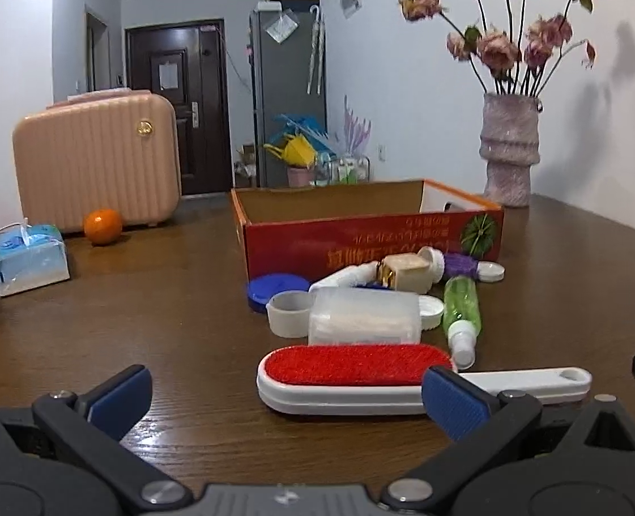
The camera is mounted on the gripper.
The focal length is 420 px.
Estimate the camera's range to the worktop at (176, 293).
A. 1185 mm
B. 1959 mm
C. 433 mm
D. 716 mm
C

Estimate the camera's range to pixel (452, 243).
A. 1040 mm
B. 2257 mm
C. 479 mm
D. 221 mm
C

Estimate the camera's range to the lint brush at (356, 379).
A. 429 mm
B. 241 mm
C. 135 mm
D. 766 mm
B

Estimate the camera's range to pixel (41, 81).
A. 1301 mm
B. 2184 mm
B

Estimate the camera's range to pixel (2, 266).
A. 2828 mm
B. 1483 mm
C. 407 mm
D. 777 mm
C

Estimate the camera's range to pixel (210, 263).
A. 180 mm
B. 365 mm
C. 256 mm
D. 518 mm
D

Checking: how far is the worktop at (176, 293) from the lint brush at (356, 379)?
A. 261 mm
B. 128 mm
A

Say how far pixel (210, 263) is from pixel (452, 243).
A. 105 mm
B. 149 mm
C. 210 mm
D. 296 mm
D

